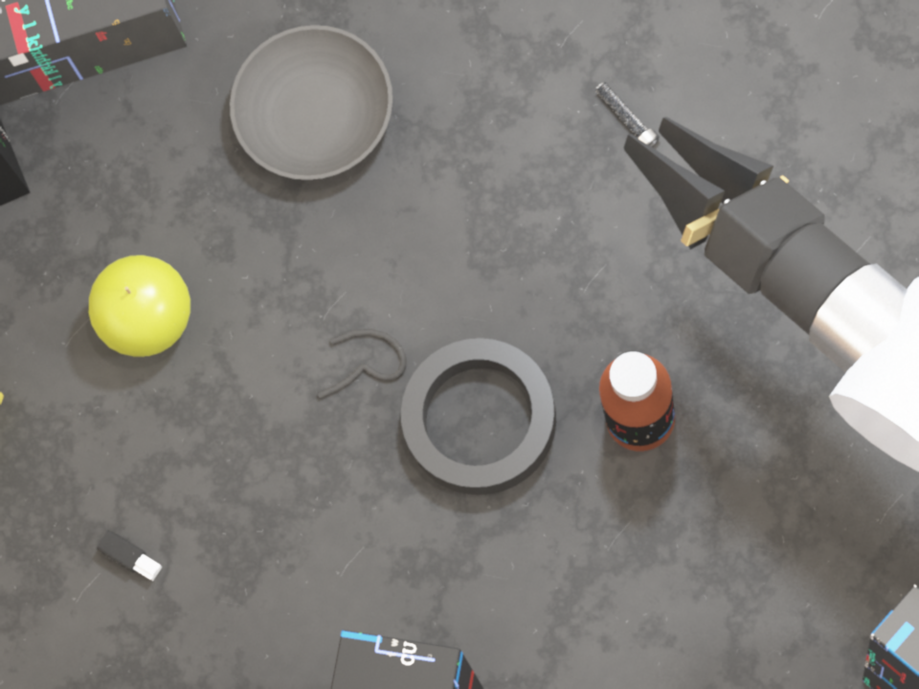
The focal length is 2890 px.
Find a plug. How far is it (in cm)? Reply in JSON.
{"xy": [127, 555], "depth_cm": 200.0}
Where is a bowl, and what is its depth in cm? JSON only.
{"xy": [311, 102], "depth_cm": 208.7}
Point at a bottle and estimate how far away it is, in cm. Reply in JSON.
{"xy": [638, 401], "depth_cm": 190.3}
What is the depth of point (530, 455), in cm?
197.8
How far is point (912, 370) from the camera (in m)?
1.699
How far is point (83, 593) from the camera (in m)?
2.009
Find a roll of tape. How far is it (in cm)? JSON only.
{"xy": [455, 365], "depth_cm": 200.3}
